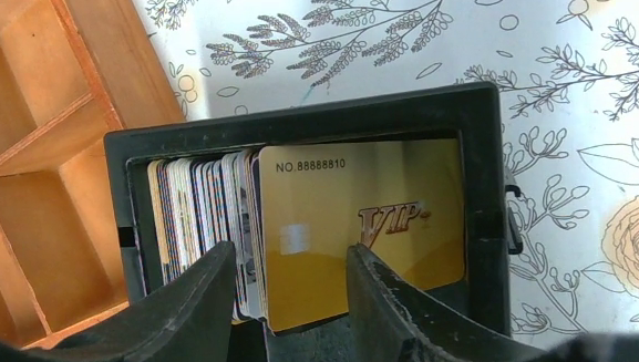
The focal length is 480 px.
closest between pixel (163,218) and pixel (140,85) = pixel (163,218)
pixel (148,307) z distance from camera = 89 mm
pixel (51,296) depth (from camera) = 222 mm
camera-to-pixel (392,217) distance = 154 mm
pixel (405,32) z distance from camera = 195 mm
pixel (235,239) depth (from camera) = 147 mm
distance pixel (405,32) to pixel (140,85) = 116 mm
